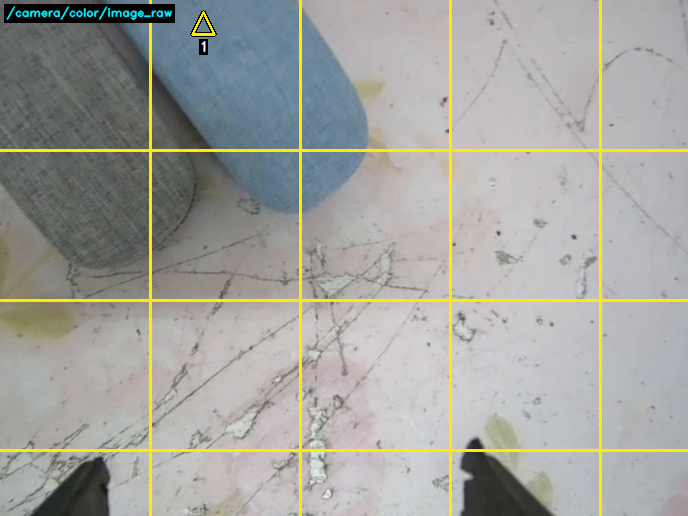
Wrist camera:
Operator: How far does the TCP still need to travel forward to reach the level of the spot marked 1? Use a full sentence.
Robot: Looking down the gripper's axis, the fingertips are behind the spot marked 1 by 5 inches.
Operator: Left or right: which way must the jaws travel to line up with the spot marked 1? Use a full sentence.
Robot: To line up with the spot marked 1, the gripper must shift left.
